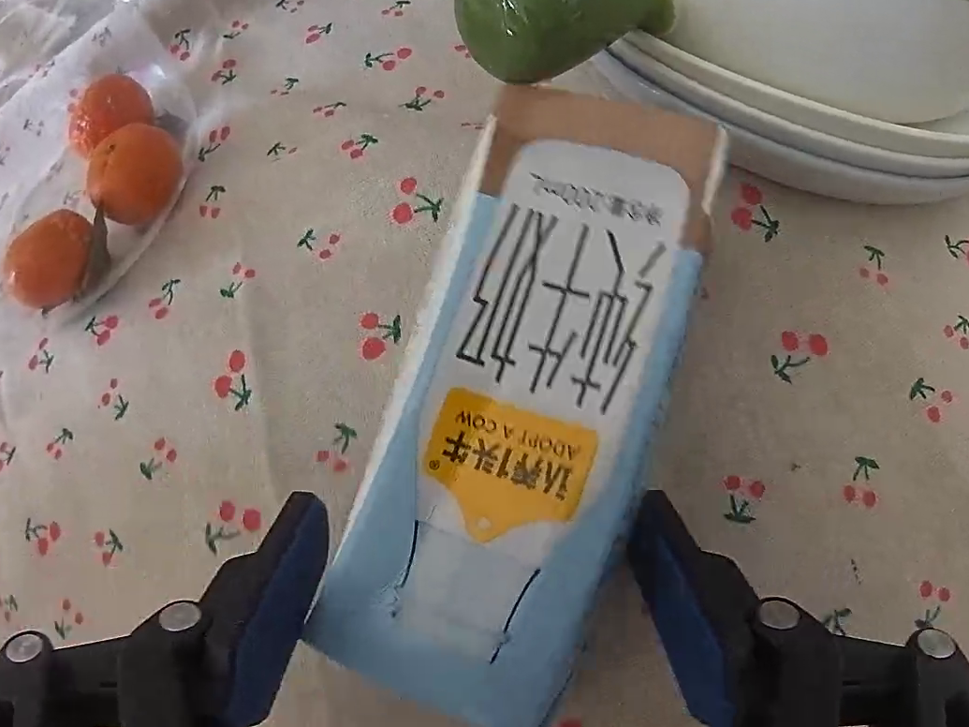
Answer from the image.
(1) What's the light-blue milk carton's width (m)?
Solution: 0.045
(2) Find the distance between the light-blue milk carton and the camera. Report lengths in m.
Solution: 0.098
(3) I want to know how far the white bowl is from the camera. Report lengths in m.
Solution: 0.091
